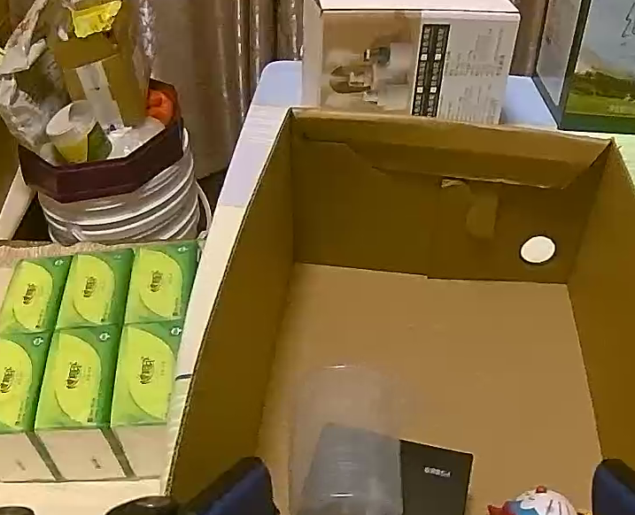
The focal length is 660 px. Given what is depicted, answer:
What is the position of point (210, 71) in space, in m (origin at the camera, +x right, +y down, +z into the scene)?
(-0.291, -0.487, 1.675)

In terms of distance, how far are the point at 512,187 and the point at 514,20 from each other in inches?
8.85

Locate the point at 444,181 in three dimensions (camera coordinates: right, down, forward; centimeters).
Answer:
(8.2, -5.0, 42.4)

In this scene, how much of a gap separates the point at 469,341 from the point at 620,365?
111 millimetres

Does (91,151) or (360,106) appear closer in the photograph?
(360,106)

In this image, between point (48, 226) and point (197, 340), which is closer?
point (197, 340)

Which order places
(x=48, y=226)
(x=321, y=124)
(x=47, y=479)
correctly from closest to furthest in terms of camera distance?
(x=321, y=124) → (x=47, y=479) → (x=48, y=226)

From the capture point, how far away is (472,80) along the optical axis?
1.958 feet

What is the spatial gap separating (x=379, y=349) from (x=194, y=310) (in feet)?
0.439

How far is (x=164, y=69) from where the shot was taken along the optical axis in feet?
5.446

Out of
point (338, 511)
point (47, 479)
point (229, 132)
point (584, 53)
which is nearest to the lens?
point (338, 511)

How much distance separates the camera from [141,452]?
626 mm

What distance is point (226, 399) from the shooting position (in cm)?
29.6

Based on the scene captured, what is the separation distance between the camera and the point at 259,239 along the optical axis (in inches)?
14.01

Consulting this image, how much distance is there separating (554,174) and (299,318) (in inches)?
7.72

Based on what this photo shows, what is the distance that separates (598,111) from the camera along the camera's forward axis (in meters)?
0.633

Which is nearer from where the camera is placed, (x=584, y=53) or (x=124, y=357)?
(x=584, y=53)

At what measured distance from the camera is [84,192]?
1.060 m

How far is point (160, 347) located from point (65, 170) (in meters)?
0.503

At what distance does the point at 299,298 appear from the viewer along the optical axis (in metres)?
0.464

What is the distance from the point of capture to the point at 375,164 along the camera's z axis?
16.70 inches

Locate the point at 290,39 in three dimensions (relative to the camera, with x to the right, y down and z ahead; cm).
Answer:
(-7.8, -53.4, 156.3)

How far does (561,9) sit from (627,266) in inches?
15.68
